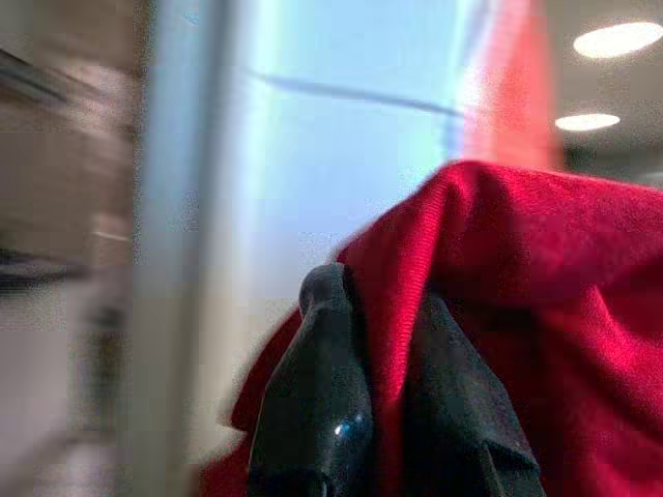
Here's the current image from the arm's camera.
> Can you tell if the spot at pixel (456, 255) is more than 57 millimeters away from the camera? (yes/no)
yes
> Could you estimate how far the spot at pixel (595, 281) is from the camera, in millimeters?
82 millimeters
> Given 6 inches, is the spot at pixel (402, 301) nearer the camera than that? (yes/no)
yes
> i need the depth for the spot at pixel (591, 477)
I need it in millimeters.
77 millimeters
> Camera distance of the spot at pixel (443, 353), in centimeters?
6.3 centimeters
